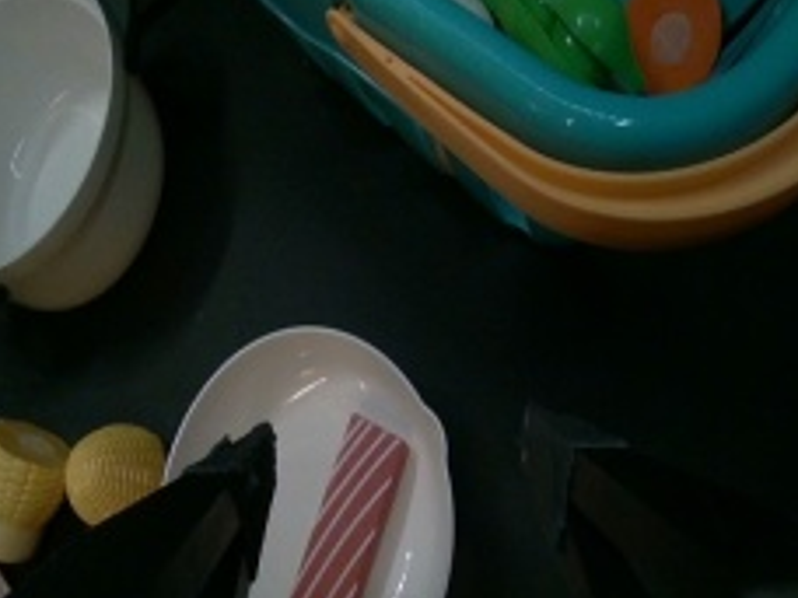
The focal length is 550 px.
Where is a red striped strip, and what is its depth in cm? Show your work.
Pixel: (351, 543)
Endpoints: (313, 535), (373, 555)
Span in pixels = sqrt((373 - 313)^2 + (555 - 535)^2) = 63 px
Real span ≈ 2.2 cm
Depth = focal length * real span / span in pixels = 550 * 2.2 / 63 = 19.2 cm
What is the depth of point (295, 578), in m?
0.200
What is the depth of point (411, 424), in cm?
19.9
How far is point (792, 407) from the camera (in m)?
0.184
